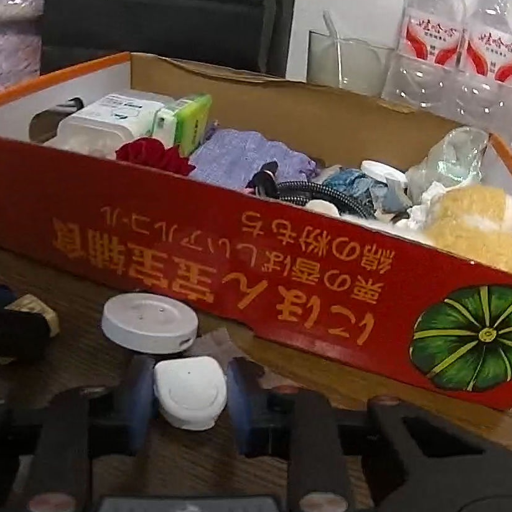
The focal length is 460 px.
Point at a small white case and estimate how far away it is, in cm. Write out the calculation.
Pixel: (189, 390)
Endpoints: (187, 357), (194, 432)
Span in pixels = sqrt((194 - 187)**2 + (432 - 357)**2) = 75 px
True span ~ 2.7 cm
Depth = focal length * true span / span in pixels = 460 * 2.7 / 75 = 16.6 cm
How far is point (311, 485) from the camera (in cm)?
6.1
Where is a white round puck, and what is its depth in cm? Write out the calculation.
Pixel: (150, 318)
Endpoints: (102, 314), (197, 333)
Span in pixels = sqrt((197 - 102)**2 + (333 - 314)**2) = 97 px
True span ~ 4.0 cm
Depth = focal length * true span / span in pixels = 460 * 4.0 / 97 = 19.0 cm
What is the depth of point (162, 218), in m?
0.186
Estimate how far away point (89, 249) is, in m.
0.214
